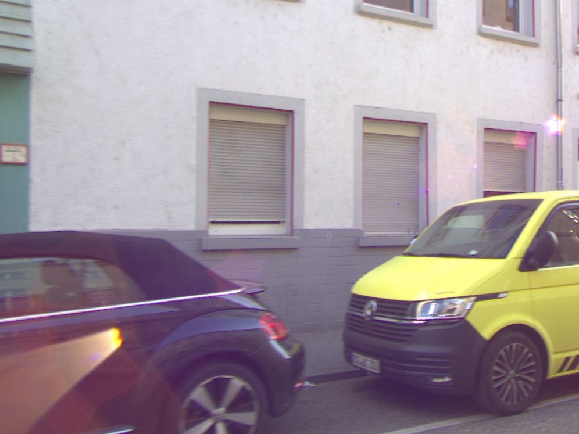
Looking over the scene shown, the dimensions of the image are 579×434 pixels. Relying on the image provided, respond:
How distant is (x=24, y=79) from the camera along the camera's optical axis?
6.47 meters

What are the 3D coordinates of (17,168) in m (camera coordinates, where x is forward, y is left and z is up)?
(6.48, 2.81, 0.49)

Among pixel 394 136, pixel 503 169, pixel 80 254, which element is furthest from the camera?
pixel 503 169

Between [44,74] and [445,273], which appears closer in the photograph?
[445,273]

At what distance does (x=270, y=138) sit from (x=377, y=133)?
165 cm

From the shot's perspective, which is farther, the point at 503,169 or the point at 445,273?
the point at 503,169

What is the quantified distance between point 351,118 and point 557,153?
3.98 m

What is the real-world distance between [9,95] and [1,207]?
1.13m

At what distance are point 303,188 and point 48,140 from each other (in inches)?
118

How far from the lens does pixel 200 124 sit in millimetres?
7230

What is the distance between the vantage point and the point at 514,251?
4.70 m

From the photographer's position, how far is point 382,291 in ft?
16.2

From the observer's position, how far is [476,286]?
14.7 ft

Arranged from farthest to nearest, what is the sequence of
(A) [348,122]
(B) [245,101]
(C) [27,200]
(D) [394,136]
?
(D) [394,136], (A) [348,122], (B) [245,101], (C) [27,200]

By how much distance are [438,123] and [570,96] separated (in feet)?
9.77

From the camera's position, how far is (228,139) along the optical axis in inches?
297

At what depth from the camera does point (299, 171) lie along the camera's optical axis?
768cm

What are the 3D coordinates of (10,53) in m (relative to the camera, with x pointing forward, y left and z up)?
(6.24, 2.77, 1.60)

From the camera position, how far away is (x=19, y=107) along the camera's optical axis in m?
6.48

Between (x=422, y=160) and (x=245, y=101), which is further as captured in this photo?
(x=422, y=160)

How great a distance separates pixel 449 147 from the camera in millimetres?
8587

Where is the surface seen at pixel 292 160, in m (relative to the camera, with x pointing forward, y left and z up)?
(7.68, -0.06, 0.73)

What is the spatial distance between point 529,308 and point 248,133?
4.34 metres
